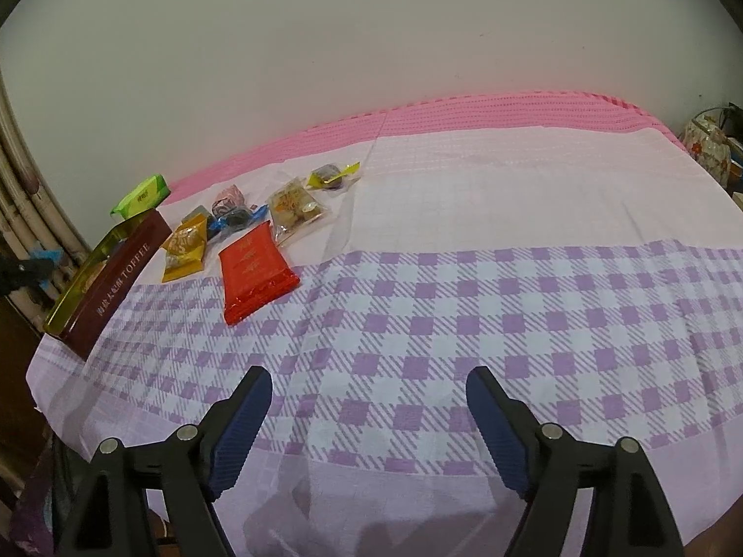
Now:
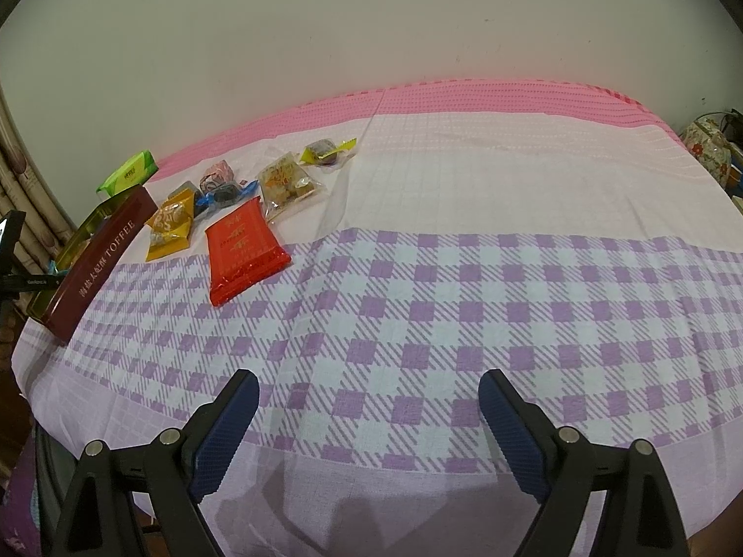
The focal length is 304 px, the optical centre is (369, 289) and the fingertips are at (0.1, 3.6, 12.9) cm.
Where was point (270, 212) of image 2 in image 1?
[279, 235]
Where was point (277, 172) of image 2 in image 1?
[285, 197]
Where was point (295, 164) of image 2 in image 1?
[302, 189]
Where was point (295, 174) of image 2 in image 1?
[303, 198]
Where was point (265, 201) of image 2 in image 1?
[275, 225]
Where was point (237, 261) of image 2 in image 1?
[249, 283]
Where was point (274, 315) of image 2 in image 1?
[285, 333]
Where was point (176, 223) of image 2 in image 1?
[190, 247]
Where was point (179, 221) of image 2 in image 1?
[193, 244]
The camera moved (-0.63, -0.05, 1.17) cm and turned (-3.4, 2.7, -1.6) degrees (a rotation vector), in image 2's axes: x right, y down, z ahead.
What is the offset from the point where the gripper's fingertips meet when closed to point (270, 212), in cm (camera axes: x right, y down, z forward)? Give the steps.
Same point in image 1: (279, 235)
Lens distortion: small
Corrected for the turn = (279, 235) rotated by (3.4, -2.7, 1.6) degrees = (264, 212)
Shift in x = 264 − 270 = -6 px, too small to triangulate
Estimated depth ≈ 24.5 cm
Right of the camera ≈ -8.5 cm
Down from the camera ≈ -6.7 cm
From the fingertips = (right, down, depth) − fingertips = (-8.5, -6.7, 24.5) − (0.1, 3.6, 12.9) = (-8.6, -10.3, 11.6) cm
Between the fingers? no
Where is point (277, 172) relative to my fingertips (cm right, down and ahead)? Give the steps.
Same point in image 1: (285, 197)
Lens distortion: small
Corrected for the turn = (285, 197) rotated by (3.4, -2.7, 1.6) degrees = (270, 173)
Shift in x = 270 − 277 = -7 px, too small to triangulate
Estimated depth ≈ 26.0 cm
Right of the camera ≈ -8.6 cm
Down from the camera ≈ -11.0 cm
From the fingertips = (right, down, depth) − fingertips = (-8.6, -11.0, 26.0) − (0.1, 3.6, 12.9) = (-8.7, -14.6, 13.1) cm
Between the fingers? no
